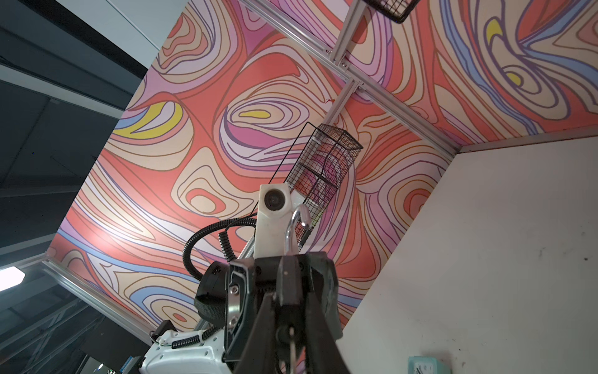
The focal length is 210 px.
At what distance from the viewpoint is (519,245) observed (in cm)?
35.4

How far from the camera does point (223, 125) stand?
68.4 centimetres

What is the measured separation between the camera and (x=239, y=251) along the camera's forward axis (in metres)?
0.700

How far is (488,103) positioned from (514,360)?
46.0cm

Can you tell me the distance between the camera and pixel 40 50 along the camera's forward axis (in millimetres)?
1798

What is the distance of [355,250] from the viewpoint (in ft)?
2.310

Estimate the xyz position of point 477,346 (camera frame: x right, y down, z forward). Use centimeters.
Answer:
(30.1, 23.5, 32.9)

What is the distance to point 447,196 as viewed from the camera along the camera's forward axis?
563 mm

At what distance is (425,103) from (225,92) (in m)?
0.603

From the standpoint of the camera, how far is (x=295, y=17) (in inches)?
25.05

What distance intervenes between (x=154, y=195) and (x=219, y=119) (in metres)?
0.319

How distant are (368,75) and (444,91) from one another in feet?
0.700

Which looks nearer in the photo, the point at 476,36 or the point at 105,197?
the point at 476,36

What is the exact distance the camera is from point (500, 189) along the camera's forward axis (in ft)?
1.447

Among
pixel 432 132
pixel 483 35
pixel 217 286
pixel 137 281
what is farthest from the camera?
pixel 137 281

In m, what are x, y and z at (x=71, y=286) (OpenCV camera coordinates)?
(-0.714, 0.312, 0.692)

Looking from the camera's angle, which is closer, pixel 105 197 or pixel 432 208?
pixel 432 208
